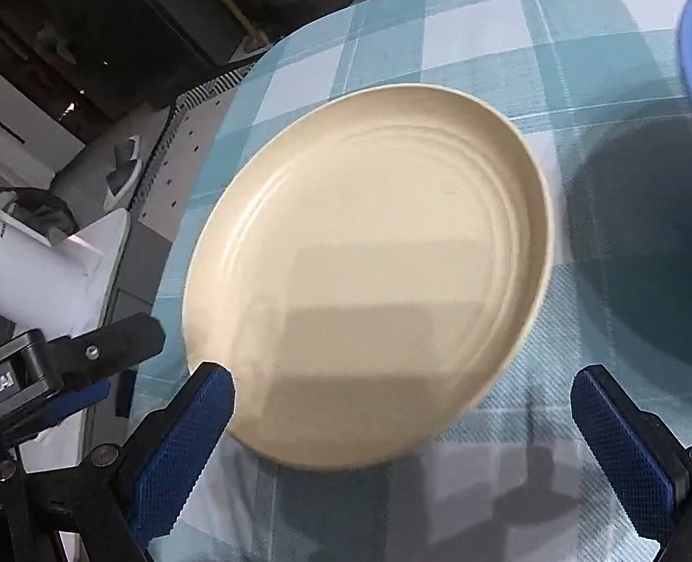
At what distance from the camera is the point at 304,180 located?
0.776 ft

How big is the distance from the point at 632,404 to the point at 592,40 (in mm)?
218

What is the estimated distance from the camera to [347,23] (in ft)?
1.05

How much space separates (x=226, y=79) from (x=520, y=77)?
60.60 inches

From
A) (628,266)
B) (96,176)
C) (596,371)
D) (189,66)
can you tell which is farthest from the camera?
(96,176)

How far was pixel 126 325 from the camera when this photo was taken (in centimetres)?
14.8

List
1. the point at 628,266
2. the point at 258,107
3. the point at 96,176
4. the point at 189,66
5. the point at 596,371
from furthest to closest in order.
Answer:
the point at 96,176 → the point at 189,66 → the point at 258,107 → the point at 628,266 → the point at 596,371

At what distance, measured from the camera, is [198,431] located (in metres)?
0.09

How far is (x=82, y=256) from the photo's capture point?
2.095 feet

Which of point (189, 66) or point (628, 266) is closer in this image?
point (628, 266)

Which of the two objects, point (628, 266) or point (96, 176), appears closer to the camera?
point (628, 266)

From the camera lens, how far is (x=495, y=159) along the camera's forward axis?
182 mm

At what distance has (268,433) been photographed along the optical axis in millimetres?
180

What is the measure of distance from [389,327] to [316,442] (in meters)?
0.06

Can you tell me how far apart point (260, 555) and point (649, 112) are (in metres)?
0.29

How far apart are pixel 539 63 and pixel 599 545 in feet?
0.79

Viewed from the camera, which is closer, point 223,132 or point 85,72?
point 223,132

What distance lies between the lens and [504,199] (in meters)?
0.18

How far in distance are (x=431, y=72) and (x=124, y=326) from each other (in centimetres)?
22.5

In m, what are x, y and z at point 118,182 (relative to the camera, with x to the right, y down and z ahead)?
(-0.954, -0.382, 1.503)

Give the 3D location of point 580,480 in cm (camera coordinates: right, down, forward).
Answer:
(8.0, 7.3, 11.9)

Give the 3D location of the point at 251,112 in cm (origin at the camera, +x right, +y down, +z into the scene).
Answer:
(-8.4, -14.1, 32.9)

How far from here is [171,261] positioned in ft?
0.98
